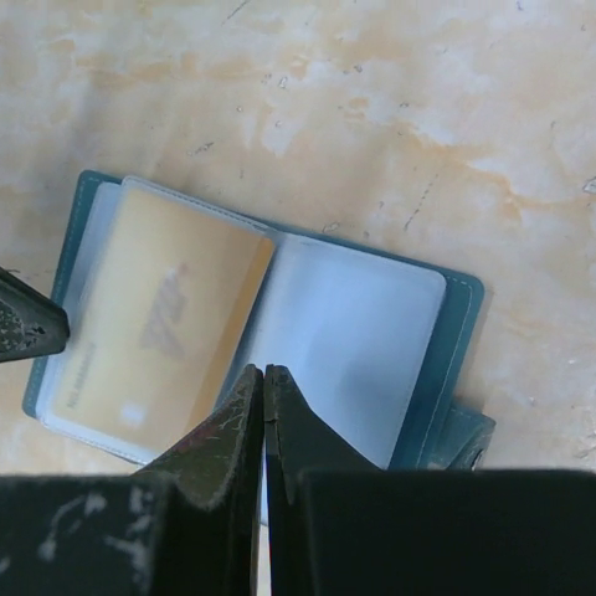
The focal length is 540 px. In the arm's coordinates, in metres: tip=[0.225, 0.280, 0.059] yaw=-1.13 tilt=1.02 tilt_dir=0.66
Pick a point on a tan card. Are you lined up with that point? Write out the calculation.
Tan card: pixel (178, 276)
Spot straight below the gripper: (310, 373)
Error right in the picture ≈ -0.038 m
Error up in the picture ≈ 0.031 m
Picture right, in the arm's axes = (cos(yaw), sin(yaw)) = (cos(-1.13), sin(-1.13)) = (0.427, -0.904)
Picture up, in the arm's axes = (-sin(yaw), cos(yaw)) = (0.904, 0.427)
Move = error right × picture right + error up × picture up = -0.038 × (0.427, -0.904) + 0.031 × (0.904, 0.427) = (0.012, 0.048) m
Goal = tip + move = (0.225, 0.280) + (0.012, 0.048) = (0.237, 0.328) m
Length of the move = √(0.012² + 0.048²) = 0.049 m
Lined up (within 0.02 m)? 0.049 ≥ 0.02, so no
